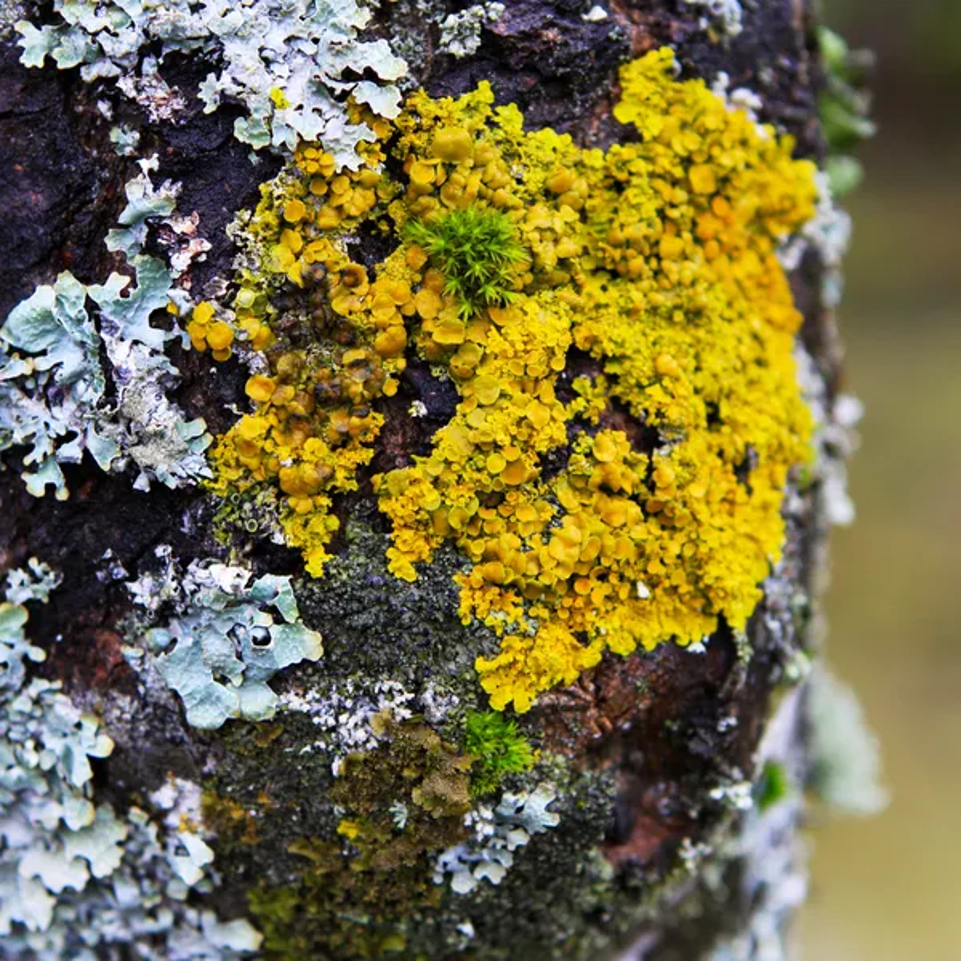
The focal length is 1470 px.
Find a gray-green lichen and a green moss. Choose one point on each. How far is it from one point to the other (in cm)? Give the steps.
Gray-green lichen: at (223, 639), depth ≈ 12.2 cm
Green moss: at (471, 255), depth ≈ 11.7 cm
Difference across the image ≈ 3.7 cm
Depth difference = 12.2 - 11.7 = 0.5 cm
Straight-line distance = √(difference across the image² + depth difference²) = √(3.7² + 0.5²) = 3.7 cm
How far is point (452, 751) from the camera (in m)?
0.123
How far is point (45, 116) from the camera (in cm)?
12.0
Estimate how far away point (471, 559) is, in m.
0.121
